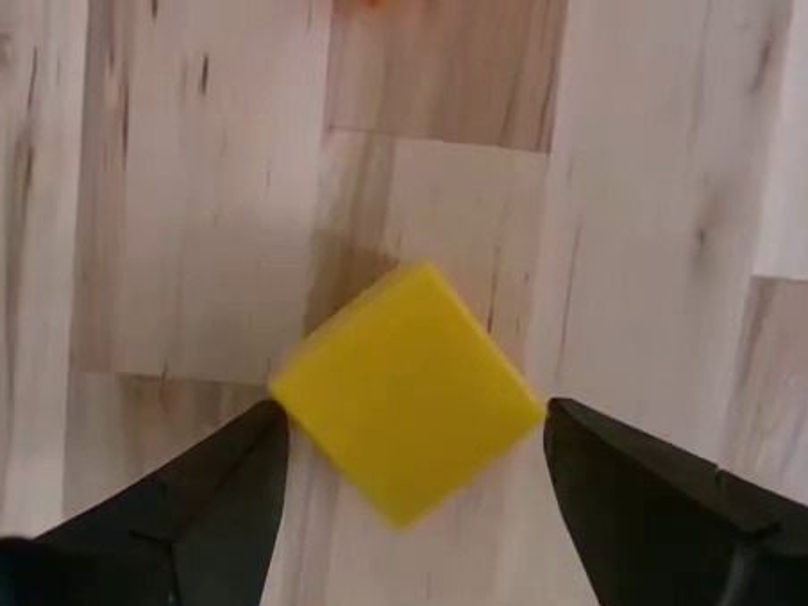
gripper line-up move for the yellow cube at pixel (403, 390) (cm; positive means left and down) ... (0.5, -1.6)
